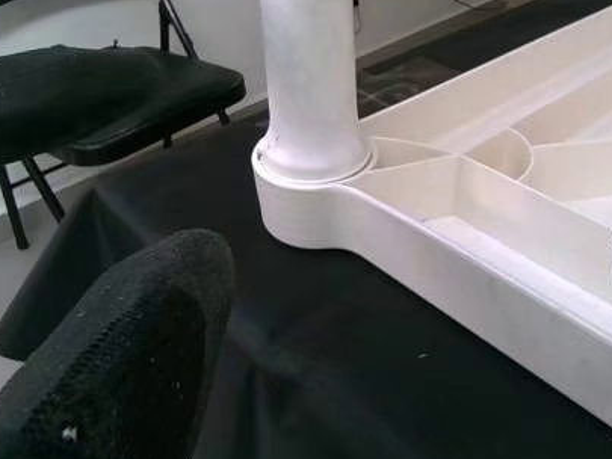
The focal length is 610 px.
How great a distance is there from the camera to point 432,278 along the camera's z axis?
0.749 feet

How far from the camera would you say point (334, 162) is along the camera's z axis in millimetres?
251

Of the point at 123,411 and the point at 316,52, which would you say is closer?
the point at 123,411

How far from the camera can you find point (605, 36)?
35.8 centimetres

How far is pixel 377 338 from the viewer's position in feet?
0.753

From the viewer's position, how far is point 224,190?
312mm

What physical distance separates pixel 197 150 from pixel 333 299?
0.464 feet

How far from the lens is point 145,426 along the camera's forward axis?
74 millimetres

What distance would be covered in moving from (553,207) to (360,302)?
3.26 inches

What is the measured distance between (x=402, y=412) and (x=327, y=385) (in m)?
0.028

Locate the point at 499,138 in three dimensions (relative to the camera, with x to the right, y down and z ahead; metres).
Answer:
(0.091, -0.043, 0.278)

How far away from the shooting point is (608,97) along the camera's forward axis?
0.331m

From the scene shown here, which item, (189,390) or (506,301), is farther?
(506,301)

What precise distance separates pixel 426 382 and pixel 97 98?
0.138 metres

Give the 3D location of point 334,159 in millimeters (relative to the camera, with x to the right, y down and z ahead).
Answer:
(12, -29, 251)

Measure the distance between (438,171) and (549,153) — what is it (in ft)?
0.185

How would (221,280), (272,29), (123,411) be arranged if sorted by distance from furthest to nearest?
1. (272,29)
2. (221,280)
3. (123,411)

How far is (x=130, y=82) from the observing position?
0.170m

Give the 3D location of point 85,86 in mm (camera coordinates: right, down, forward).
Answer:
(-57, -37, 163)

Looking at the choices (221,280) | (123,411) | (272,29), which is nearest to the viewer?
(123,411)

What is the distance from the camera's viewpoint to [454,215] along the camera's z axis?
0.867ft

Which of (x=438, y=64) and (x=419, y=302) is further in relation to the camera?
(x=438, y=64)

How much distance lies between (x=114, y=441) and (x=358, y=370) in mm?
159
